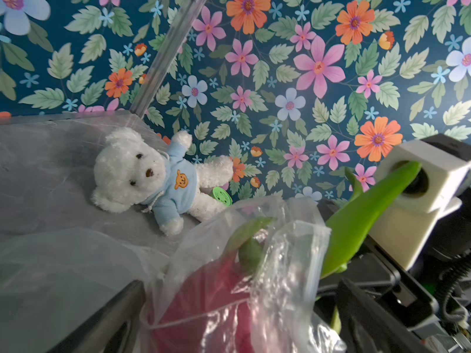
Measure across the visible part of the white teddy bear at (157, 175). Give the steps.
Physical size ≈ 24.3 cm
Opposite edges: (100, 152), (211, 197)
Apparent size = √((211 - 100)² + (197 - 152)²) = 120 px
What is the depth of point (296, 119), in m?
0.60
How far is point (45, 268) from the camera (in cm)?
25.6
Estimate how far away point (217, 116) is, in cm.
64.7
